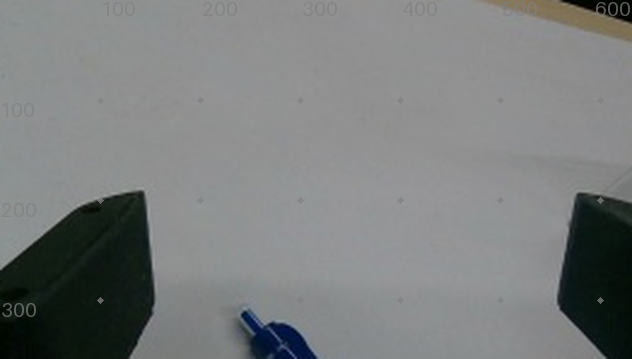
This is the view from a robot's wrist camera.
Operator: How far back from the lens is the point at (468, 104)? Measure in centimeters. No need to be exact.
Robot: Approximately 34 cm.
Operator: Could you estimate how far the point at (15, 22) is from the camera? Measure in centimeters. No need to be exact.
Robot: Approximately 24 cm.
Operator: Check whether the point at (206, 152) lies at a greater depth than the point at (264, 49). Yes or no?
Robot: No.
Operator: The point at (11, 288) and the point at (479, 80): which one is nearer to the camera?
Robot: The point at (11, 288).
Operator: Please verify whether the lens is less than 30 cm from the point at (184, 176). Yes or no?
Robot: Yes.
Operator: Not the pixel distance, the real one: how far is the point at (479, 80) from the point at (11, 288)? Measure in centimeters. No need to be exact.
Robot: Approximately 34 cm.
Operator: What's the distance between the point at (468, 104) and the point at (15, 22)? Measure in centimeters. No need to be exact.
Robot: Approximately 25 cm.
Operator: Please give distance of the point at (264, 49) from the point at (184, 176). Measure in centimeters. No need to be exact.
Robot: Approximately 11 cm.
